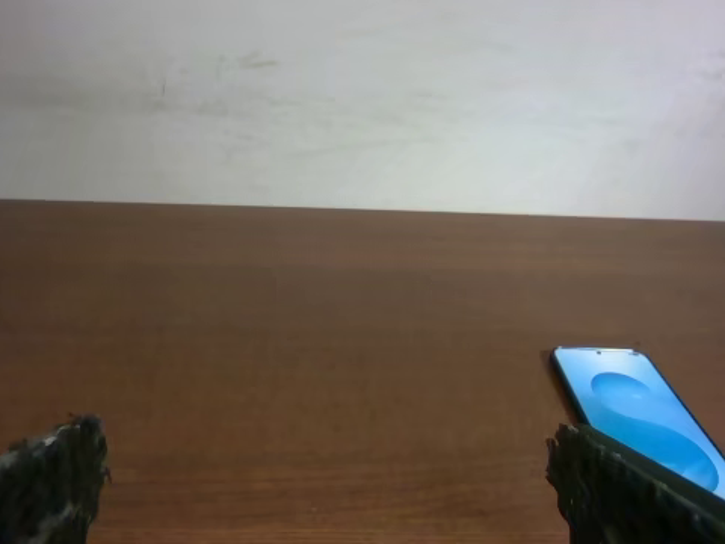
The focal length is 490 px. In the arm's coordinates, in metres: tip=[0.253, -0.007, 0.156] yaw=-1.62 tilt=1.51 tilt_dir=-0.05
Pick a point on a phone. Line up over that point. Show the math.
Phone: at (629, 405)
Spot straight below the gripper: below the image
Error right in the image ≈ 0.209 m
Error up in the image ≈ 0.184 m
Image right, in the arm's axes = (cos(yaw), sin(yaw)) = (cos(-1.62), sin(-1.62)) = (-0.049, -0.999)
Image up, in the arm's axes = (-sin(yaw), cos(yaw)) = (0.999, -0.049)
Move = error right × image right + error up × image up = 0.209 × (-0.049, -0.999) + 0.184 × (0.999, -0.049) = (0.174, -0.218) m
Goal = tip + move = (0.253, -0.007) + (0.174, -0.218) = (0.427, -0.225) m
Distance to move = √(0.174² + (-0.218)²) = 0.279 m
Lined up before the move (within 0.02 m)? 0.279 ≥ 0.02, so no
